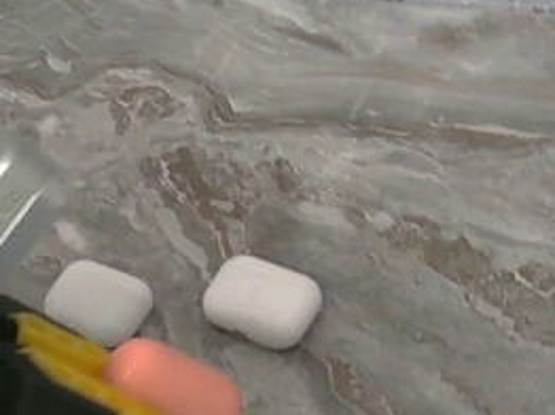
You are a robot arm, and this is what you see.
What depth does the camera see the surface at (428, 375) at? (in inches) Approximately 16in.
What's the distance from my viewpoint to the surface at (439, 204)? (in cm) Approximately 49cm.
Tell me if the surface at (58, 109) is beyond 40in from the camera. No.
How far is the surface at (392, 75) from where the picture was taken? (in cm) Approximately 57cm.
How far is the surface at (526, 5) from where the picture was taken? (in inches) Approximately 24in.
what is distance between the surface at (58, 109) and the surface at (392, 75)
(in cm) Approximately 23cm.
